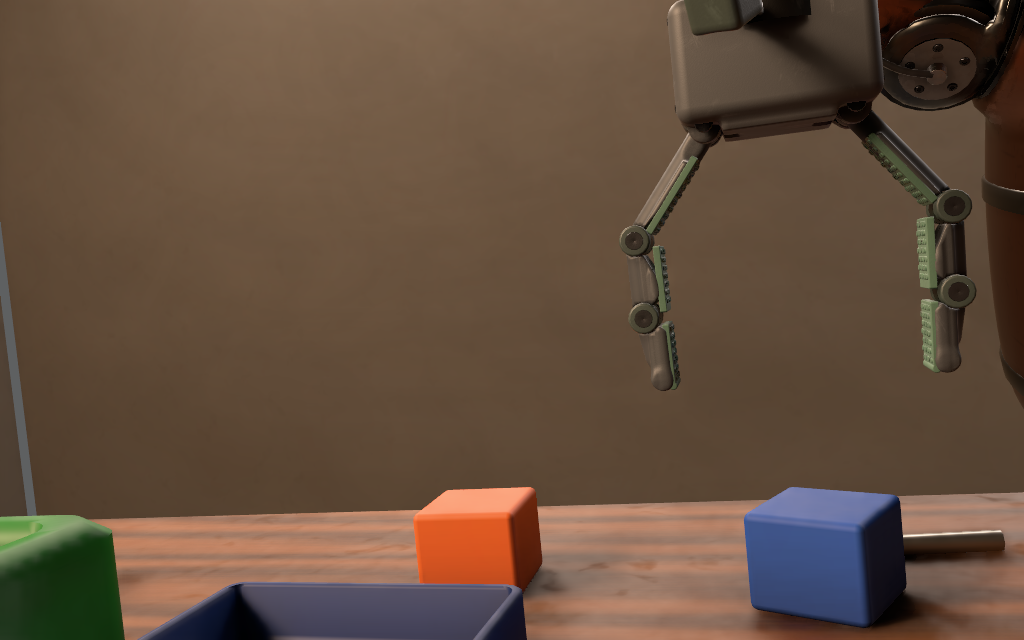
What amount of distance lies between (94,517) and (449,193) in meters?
1.722

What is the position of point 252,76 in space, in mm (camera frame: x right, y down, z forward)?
(-833, -781, 2876)

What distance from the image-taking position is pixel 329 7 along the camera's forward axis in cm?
279.3

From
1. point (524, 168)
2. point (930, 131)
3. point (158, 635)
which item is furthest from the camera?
point (524, 168)

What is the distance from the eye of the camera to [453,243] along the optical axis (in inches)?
108.04

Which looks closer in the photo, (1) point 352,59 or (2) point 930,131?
(2) point 930,131

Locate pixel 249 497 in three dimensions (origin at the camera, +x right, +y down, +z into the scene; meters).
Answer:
(-0.874, 0.591, 2.986)

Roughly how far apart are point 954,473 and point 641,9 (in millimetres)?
1548

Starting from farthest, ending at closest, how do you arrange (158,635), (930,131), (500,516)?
(930,131), (500,516), (158,635)

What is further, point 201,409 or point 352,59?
point 201,409

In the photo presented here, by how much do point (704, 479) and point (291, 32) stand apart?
6.145ft

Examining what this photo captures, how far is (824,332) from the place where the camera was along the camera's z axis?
2489 mm

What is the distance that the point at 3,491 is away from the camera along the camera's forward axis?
10.185ft

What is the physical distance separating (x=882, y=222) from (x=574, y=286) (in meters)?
0.866

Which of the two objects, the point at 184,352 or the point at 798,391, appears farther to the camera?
the point at 184,352

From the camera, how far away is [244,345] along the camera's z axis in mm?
2951

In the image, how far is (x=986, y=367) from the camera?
239.1cm

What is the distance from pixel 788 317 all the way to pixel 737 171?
434 millimetres

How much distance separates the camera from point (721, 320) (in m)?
2.557

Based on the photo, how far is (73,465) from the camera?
315.6 cm

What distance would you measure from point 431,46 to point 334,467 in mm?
1359

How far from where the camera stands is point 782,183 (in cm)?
249.0

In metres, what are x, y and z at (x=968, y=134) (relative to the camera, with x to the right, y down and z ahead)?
(1.203, -0.489, 2.363)
